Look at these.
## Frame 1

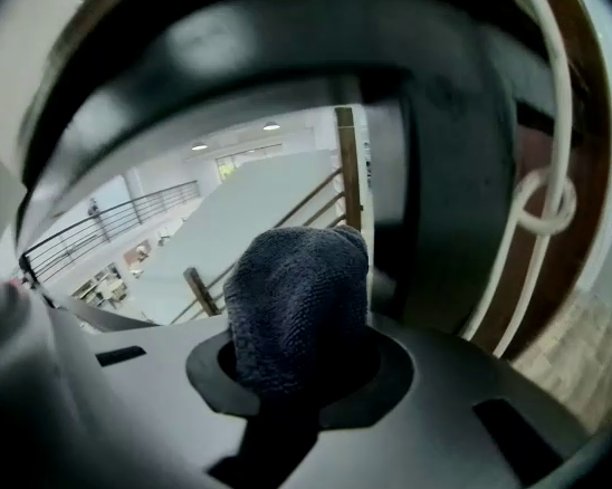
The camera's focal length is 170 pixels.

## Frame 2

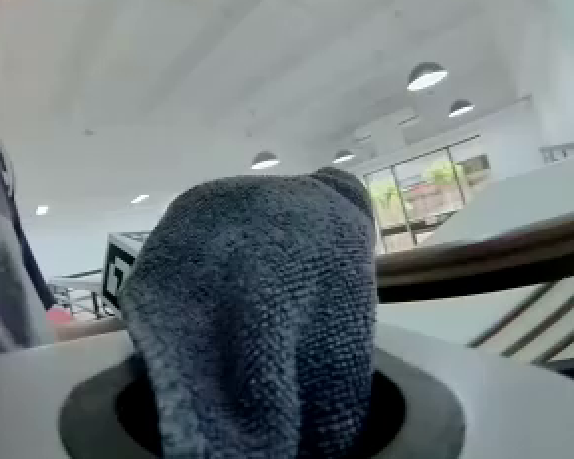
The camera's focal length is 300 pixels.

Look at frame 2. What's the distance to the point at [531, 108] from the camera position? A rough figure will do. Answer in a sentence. Relative to the camera, the point at [531, 108] sits at a depth of 17 feet.
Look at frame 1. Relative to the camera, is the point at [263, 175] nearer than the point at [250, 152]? Yes
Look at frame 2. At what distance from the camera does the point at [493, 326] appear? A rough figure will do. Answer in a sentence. Measured from the camera, the point at [493, 326] is 5 feet away.
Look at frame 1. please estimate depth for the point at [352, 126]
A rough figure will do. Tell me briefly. The depth of the point at [352, 126] is 3 feet.
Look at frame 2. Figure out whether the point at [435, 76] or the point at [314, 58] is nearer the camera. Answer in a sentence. Between the point at [314, 58] and the point at [435, 76], the one more in the foreground is the point at [435, 76].
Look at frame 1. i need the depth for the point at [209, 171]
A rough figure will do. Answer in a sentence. Along the camera's viewing axis, the point at [209, 171] is 22 feet out.
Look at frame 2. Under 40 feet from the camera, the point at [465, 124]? Yes
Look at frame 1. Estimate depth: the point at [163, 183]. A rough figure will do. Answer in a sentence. Looking through the camera, the point at [163, 183] is about 17 feet away.
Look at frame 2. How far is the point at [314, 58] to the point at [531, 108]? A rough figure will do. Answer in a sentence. The distance separating the point at [314, 58] and the point at [531, 108] is roughly 17 feet.
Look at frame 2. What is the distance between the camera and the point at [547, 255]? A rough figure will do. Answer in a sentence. The estimated depth of the point at [547, 255] from the camera is 1 foot.
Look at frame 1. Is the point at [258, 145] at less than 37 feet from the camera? Yes
